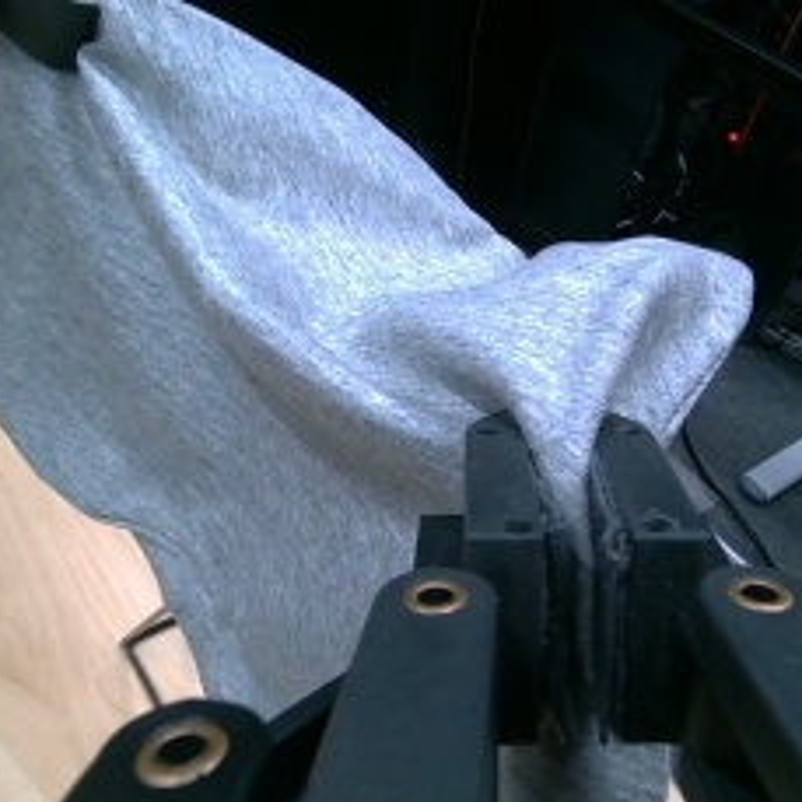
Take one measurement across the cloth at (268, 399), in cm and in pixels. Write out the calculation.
Physical size ~ 13.6 cm
Edge pixels: (172, 607), (391, 137)
Size in pixels = sqrt((391 - 172)**2 + (607 - 137)**2) = 519 px
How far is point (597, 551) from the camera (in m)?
0.087
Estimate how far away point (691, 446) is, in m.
1.552
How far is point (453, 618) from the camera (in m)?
0.067
